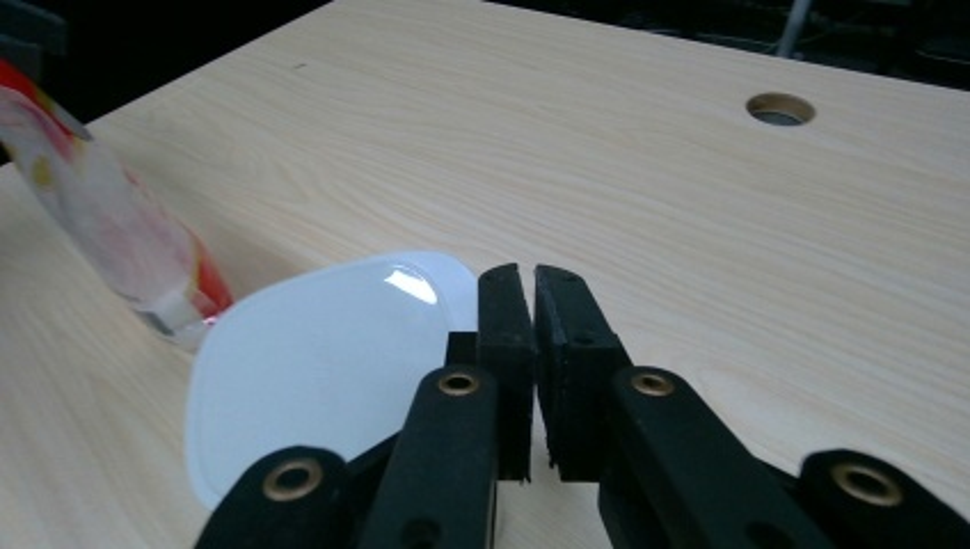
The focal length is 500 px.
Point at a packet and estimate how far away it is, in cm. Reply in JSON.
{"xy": [149, 257], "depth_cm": 22.2}
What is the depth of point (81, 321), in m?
0.313
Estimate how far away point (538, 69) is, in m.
0.464
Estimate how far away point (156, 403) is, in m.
0.268
